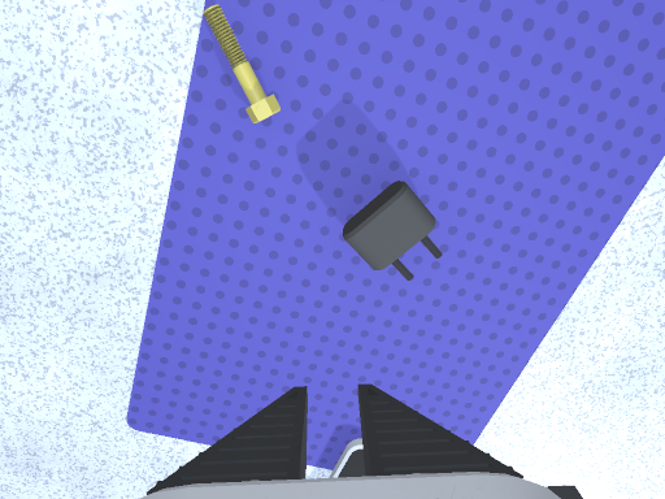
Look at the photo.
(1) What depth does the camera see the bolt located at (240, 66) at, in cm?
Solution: about 16.1 centimetres
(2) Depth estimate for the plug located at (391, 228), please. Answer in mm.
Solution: about 181 millimetres
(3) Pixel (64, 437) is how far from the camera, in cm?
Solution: about 25.0 centimetres
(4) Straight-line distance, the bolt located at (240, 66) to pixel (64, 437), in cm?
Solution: about 25.9 centimetres
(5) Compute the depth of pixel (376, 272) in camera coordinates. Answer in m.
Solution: about 0.213 metres
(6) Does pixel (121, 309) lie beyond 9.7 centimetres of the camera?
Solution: yes
